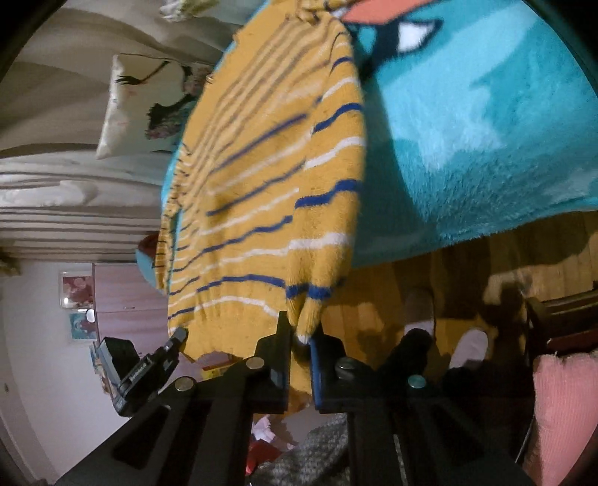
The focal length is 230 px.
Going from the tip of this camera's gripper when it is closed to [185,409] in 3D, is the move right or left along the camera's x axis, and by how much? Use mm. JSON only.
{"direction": "left", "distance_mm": 33}

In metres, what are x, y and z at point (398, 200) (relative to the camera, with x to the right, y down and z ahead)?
(0.058, -0.032, 0.118)

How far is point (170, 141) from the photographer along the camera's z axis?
0.593 meters

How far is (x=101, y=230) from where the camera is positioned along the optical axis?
41.39 inches

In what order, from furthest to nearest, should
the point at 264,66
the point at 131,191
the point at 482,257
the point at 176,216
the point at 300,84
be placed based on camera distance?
1. the point at 131,191
2. the point at 482,257
3. the point at 176,216
4. the point at 264,66
5. the point at 300,84

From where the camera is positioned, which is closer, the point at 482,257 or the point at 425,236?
the point at 425,236

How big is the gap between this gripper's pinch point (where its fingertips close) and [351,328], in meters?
0.989

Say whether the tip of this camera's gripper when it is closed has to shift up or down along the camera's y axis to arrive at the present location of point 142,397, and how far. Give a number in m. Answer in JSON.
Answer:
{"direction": "down", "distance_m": 0.171}

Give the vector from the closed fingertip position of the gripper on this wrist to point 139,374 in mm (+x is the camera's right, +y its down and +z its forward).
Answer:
(-213, 123, 99)

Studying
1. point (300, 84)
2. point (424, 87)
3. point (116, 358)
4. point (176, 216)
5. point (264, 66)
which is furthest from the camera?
point (176, 216)

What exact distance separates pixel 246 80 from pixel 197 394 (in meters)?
0.341

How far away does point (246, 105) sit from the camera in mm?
235

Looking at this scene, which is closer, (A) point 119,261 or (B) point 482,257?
(B) point 482,257

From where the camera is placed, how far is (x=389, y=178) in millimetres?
116

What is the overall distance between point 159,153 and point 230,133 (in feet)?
2.200

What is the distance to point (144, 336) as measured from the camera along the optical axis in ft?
5.201

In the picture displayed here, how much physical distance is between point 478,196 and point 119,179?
103.4cm

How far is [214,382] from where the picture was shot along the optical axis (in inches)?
2.68

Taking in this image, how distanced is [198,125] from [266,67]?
250 millimetres

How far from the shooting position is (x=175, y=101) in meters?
0.437

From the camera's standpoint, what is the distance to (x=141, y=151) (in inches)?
21.94

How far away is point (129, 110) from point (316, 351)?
25.40 inches

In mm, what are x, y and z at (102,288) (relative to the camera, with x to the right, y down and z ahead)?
(-1613, 266, 1405)

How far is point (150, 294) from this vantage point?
1.710m

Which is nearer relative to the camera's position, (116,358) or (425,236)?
(425,236)

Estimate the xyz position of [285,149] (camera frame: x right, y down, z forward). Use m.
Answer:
(-0.008, -0.090, 0.178)

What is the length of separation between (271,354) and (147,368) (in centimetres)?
27.6
